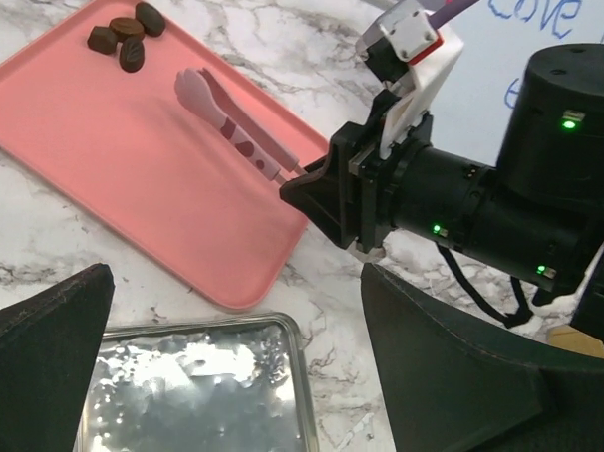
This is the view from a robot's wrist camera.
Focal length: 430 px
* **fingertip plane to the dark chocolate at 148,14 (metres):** 0.36
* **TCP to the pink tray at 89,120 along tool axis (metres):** 0.24
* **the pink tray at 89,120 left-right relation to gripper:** left
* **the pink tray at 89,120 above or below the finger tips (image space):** above
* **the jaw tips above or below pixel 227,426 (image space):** above
